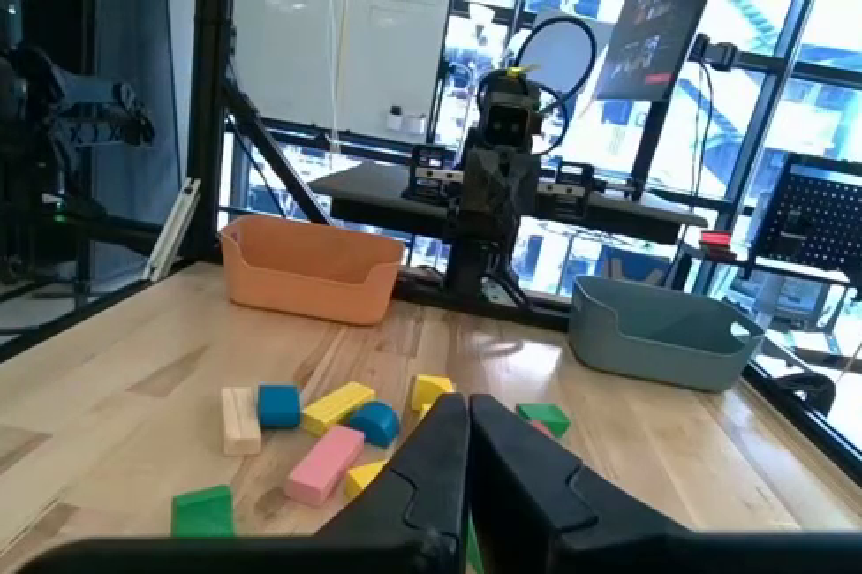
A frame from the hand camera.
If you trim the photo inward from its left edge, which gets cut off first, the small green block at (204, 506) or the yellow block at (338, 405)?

the small green block

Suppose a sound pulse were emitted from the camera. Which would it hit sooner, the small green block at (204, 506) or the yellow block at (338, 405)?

the small green block

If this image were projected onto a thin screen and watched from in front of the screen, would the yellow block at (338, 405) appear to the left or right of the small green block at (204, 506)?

right

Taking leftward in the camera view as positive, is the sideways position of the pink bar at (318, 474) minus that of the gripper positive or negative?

positive

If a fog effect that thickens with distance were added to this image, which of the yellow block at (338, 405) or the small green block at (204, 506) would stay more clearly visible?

the small green block

